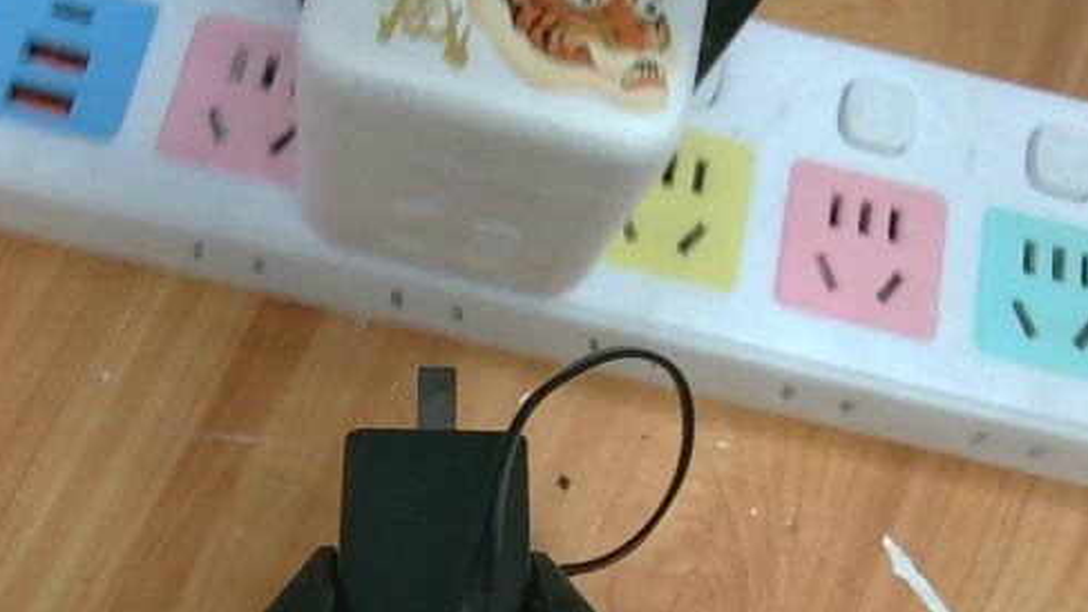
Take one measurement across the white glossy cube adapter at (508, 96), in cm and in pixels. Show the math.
Physical size ≈ 5.6 cm
Opposite edges: (298, 96), (689, 96)
Apparent size = 689 − 298 = 391 px
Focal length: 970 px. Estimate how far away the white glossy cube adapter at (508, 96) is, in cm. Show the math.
Distance from the camera = focal length × physical size / apparent size = 970 × 5.6 / 391 = 13.9 cm
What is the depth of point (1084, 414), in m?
0.193
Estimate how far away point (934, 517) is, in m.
0.217
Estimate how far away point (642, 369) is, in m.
0.216
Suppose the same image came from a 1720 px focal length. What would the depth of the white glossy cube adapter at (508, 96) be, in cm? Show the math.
Distance from the camera = focal length × physical size / apparent size = 1720 × 5.6 / 391 = 24.6 cm
